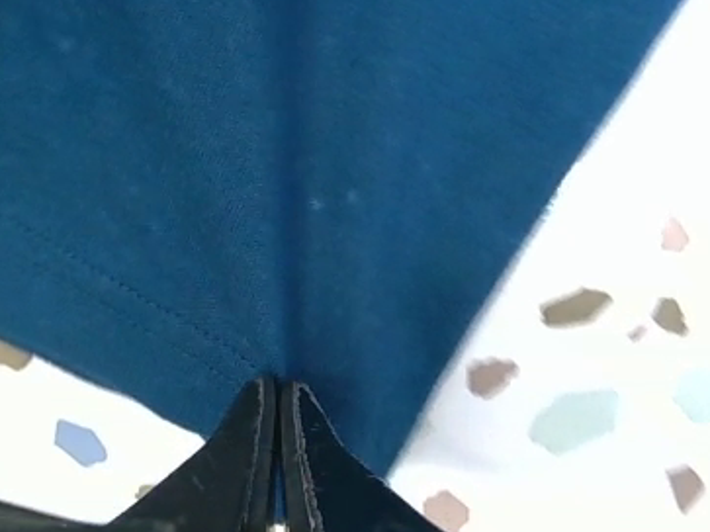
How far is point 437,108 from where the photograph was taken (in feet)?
0.459

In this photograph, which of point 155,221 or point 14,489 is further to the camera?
point 14,489

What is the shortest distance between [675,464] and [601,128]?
80mm

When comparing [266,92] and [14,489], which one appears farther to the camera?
[14,489]

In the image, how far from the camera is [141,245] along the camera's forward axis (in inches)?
5.96

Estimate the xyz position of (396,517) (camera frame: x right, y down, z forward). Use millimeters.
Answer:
(4, 28, 84)

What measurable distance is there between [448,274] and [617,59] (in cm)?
4.8

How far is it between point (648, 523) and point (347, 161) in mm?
112

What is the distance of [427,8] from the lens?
13.3 centimetres

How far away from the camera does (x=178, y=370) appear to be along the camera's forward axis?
0.533 feet

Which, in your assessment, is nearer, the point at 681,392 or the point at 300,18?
the point at 300,18

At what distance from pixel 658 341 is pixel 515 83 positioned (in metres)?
0.063

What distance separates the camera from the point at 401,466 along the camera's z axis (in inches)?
6.97

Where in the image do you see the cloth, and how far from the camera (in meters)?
[270,85], 0.137 meters

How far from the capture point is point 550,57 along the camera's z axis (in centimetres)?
13.7

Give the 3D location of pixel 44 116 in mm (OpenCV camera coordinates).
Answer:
(-59, -28, 142)

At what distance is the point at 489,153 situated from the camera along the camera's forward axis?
0.144 m

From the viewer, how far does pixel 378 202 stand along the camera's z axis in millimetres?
146
